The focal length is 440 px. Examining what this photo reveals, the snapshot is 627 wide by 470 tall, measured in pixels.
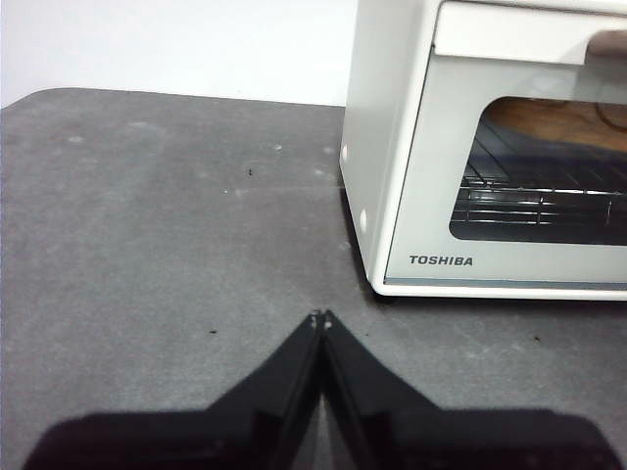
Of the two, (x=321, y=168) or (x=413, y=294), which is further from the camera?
(x=321, y=168)

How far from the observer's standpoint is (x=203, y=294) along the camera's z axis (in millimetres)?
314

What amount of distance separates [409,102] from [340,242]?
17.9 centimetres

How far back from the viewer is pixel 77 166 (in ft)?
1.533

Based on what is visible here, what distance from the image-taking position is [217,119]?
62.9 centimetres

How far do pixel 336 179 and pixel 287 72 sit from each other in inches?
11.84

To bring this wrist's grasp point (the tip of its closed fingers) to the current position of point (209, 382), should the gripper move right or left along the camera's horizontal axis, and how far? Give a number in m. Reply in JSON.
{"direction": "left", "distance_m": 0.064}

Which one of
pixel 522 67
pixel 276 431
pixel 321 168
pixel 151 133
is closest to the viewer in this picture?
pixel 276 431

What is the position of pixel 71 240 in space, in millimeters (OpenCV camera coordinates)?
(-199, 4, 356)

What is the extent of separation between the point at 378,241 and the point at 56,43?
64.9 cm

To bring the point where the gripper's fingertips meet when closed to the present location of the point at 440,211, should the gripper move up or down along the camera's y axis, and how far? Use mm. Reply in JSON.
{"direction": "up", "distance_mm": 44}

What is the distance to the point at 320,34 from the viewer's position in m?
0.680

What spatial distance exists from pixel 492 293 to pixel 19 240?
356 mm

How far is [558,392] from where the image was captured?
267mm

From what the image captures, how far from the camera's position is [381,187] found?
0.266 meters

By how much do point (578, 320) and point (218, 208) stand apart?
31.0 cm

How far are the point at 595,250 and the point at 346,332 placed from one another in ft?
0.791

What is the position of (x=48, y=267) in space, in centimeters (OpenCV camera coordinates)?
(-19.8, 2.3, 32.5)

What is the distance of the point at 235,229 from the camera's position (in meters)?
0.388

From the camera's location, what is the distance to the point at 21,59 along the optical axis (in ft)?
2.211

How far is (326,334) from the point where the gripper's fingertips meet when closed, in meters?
0.013

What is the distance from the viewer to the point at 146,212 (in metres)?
0.400

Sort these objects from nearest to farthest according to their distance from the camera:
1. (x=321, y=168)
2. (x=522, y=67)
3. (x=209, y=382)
(x=522, y=67) < (x=209, y=382) < (x=321, y=168)

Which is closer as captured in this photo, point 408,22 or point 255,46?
point 408,22

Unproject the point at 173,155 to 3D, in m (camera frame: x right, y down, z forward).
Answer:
(-0.169, -0.093, 0.513)

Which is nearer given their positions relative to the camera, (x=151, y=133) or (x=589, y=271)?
(x=589, y=271)

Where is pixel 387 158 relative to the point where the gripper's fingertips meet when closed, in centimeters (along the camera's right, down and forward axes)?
(3.7, -7.4, 13.0)
